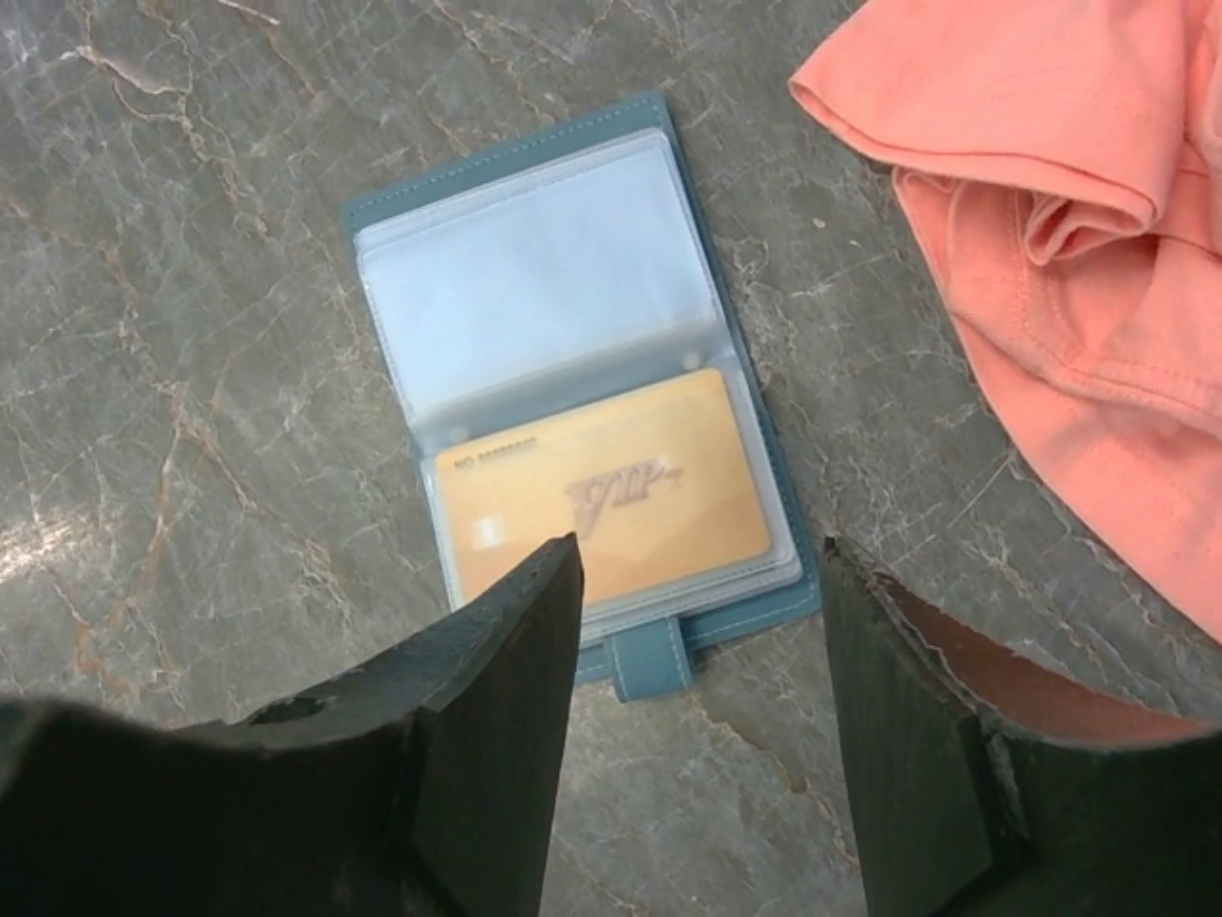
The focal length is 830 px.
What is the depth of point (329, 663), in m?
0.247
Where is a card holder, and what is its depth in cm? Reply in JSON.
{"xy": [568, 363], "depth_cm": 23.2}
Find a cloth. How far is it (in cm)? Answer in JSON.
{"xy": [1209, 180], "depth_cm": 18.7}
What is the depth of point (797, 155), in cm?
24.3
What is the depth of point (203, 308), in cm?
25.6
